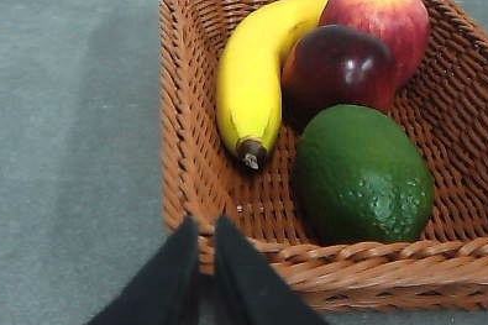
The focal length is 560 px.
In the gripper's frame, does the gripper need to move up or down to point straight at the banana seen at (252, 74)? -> down
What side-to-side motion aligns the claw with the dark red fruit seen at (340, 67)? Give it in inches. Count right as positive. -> 2.7
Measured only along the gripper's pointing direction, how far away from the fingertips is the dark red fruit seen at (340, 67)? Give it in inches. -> 7.0
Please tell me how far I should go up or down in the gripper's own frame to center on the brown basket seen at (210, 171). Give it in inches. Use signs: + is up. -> -2.1
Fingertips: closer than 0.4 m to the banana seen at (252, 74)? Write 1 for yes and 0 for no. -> 1
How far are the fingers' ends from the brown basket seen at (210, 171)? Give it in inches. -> 5.5
